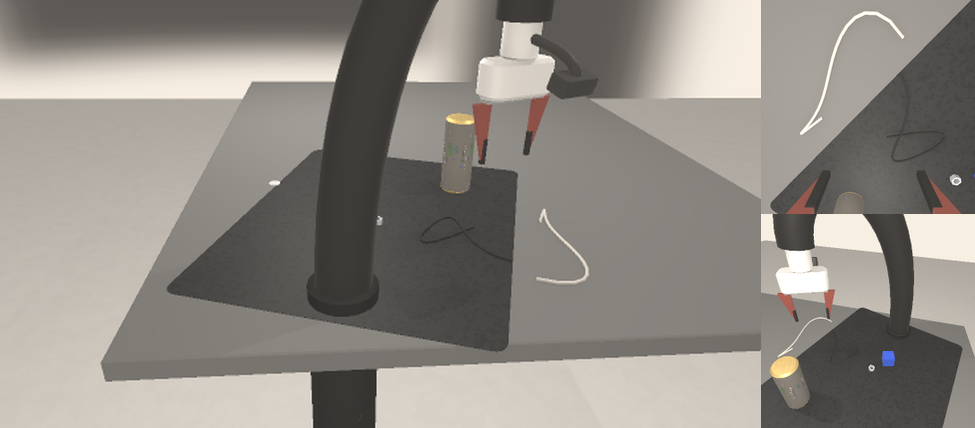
| the nut at (956,181) camera distance | 272 mm. |
| farther target (the spot at pixel (912,195), the spot at pixel (891,119)) | The spot at pixel (912,195). |
| distance from the spot at pixel (891,119) to the spot at pixel (954,187) | 188 mm. |
| d(the spot at pixel (804,83), the nut at (956,181)) | 318 mm. |
| the spot at pixel (804,83) distance from viewpoint | 238 mm. |
